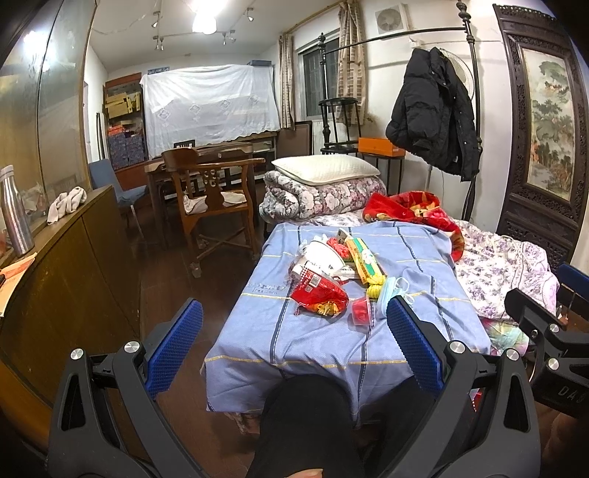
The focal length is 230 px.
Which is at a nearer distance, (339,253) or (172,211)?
(339,253)

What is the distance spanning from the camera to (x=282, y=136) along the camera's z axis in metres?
3.226

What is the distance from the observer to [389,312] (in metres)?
0.107

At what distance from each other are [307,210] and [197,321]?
3.751ft

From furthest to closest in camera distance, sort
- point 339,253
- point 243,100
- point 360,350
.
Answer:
point 243,100 > point 339,253 > point 360,350

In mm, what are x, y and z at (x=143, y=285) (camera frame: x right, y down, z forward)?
(-1017, 334, 1240)

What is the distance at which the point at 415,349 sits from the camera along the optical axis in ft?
0.251

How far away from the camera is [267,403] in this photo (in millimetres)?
308

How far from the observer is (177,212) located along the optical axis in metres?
2.481

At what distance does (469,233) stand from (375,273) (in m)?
0.930

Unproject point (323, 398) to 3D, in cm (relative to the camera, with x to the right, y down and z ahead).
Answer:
(4.2, 24.7, 27.7)

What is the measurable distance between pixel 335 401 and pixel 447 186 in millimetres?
1639

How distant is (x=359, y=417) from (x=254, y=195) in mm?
1781

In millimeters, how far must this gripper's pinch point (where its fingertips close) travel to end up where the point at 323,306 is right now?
271

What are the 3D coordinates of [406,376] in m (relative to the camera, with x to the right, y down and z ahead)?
(0.188, 0.241, 0.297)

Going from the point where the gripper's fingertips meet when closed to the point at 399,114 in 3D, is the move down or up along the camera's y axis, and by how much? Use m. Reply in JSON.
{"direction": "up", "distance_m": 0.623}

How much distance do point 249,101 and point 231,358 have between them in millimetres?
3435

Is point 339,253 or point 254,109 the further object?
point 254,109

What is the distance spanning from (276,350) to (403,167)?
1865mm

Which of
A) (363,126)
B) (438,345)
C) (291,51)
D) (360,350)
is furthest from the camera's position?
(291,51)

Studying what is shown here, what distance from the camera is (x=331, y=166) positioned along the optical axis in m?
1.381

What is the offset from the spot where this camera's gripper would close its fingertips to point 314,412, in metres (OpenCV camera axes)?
(0.029, 0.225, 0.125)

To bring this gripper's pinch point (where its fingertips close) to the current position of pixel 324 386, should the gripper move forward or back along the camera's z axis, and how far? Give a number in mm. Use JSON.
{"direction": "forward", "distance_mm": 163}

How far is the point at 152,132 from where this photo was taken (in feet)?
7.723

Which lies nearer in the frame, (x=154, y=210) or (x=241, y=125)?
(x=154, y=210)

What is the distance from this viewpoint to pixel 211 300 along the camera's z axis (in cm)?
114.8

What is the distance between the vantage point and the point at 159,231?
1.650m
